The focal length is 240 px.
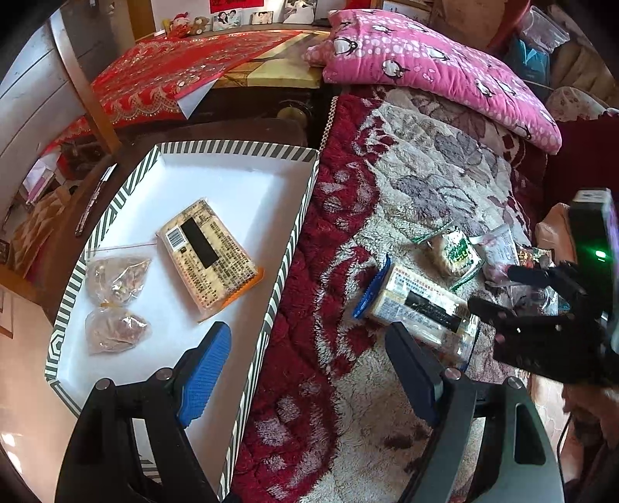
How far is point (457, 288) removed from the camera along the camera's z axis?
21.4 cm

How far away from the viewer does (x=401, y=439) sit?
0.152 m

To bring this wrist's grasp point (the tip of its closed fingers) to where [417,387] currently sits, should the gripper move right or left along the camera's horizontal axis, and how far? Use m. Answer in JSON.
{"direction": "right", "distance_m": 0.041}

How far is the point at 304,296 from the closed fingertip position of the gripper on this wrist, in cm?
9.1

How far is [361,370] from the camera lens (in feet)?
0.600

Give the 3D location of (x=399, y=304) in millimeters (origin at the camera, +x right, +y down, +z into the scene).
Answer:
(76, 37, 187)

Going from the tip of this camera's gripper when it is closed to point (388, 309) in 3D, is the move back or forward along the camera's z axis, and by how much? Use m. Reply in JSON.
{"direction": "forward", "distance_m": 0.054}

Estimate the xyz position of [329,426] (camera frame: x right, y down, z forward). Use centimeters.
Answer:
(1.7, 13.9, 16.4)

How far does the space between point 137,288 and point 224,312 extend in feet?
0.308

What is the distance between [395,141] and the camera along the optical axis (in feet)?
1.050

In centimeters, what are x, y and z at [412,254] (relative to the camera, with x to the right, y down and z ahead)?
(10.8, -0.6, 23.1)

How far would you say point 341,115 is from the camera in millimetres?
336

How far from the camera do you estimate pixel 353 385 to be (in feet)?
0.584

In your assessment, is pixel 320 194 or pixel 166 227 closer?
pixel 166 227

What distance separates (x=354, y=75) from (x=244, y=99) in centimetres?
27.4

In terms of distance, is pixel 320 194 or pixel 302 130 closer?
pixel 320 194

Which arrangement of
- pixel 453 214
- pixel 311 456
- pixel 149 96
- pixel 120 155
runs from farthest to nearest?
pixel 149 96
pixel 120 155
pixel 453 214
pixel 311 456

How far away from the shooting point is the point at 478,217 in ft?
0.873

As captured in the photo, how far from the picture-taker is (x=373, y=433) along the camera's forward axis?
0.517ft

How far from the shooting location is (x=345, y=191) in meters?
0.265

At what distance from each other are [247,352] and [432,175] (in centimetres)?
31.9

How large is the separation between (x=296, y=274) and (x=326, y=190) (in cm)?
10.8

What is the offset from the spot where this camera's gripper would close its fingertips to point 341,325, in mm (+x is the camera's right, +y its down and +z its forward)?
(29, 22, 73)

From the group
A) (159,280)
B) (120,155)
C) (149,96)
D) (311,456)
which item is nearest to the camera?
(311,456)

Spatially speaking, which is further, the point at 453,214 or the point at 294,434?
the point at 453,214

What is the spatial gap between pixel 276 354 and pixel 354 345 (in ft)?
0.227
